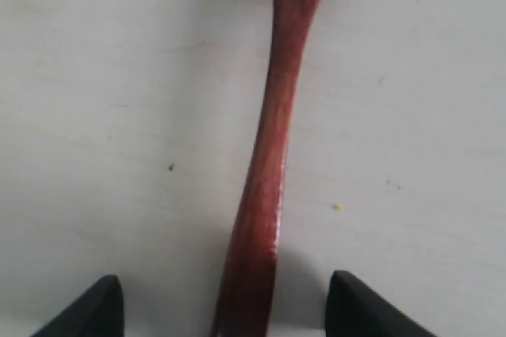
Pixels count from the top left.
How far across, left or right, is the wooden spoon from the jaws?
right by 0.004 m
